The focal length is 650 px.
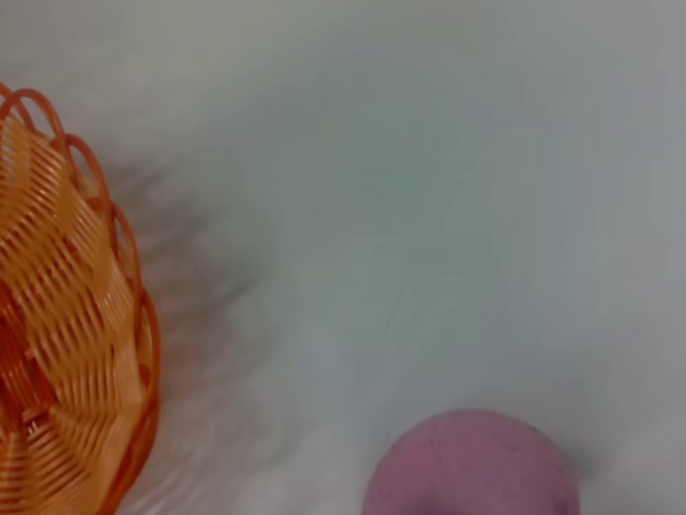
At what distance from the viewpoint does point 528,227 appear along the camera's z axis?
237 mm

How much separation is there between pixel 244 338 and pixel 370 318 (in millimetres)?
45

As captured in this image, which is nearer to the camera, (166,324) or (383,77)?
(166,324)

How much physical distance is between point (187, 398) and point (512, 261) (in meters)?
0.123

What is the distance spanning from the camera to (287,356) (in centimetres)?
22.5

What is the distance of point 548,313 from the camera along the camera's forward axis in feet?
0.734

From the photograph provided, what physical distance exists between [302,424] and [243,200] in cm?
8.8

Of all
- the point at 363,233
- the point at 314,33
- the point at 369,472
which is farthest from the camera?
the point at 314,33

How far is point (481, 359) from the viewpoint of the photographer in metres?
0.219

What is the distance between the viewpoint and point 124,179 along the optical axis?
10.10 inches

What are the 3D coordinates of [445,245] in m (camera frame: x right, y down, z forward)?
(0.035, -0.005, 0.236)

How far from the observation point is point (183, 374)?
0.738 feet

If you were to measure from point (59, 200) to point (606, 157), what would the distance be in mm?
198

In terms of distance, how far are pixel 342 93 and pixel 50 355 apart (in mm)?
147

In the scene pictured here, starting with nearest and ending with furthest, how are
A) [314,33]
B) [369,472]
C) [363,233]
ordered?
[369,472] < [363,233] < [314,33]

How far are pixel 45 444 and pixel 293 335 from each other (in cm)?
8.8

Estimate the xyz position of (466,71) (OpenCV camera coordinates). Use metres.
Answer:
(0.047, -0.076, 0.265)

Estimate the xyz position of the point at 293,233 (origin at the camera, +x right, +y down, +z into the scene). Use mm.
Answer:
(-21, -10, 243)

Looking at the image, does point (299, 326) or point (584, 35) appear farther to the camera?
point (584, 35)

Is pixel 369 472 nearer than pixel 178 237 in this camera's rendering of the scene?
Yes

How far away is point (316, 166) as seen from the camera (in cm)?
25.3

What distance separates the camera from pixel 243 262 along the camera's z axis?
0.786ft

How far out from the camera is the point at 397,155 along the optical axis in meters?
0.253
